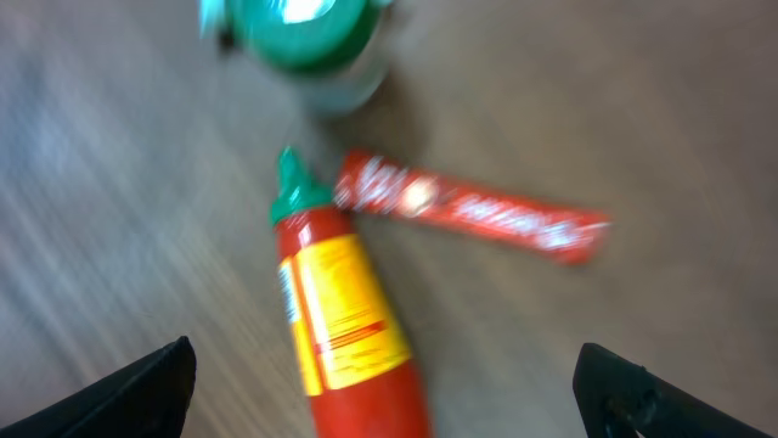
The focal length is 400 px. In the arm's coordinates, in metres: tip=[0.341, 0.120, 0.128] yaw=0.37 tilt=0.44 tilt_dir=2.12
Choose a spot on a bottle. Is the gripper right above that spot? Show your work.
Bottle: at (358, 369)
Spot straight below the gripper: (405, 276)
Error right in the picture ≈ -0.020 m
Error up in the picture ≈ -0.034 m
Picture right, in the arm's axes = (cos(yaw), sin(yaw)) = (cos(0.37), sin(0.37)) = (0.932, 0.362)
Picture up, in the arm's axes = (-sin(yaw), cos(yaw)) = (-0.362, 0.932)
Move = error right * picture right + error up * picture up = -0.020 * (0.932, 0.362) + (-0.034) * (-0.362, 0.932) = (-0.006, -0.039) m
Target = tip + move = (0.341, 0.120) + (-0.006, -0.039) = (0.335, 0.081) m
Length of the move = sqrt((-0.006)^2 + (-0.039)^2) = 0.039 m
Lined up (within 0.02 m)? 0.039 >= 0.02, so no
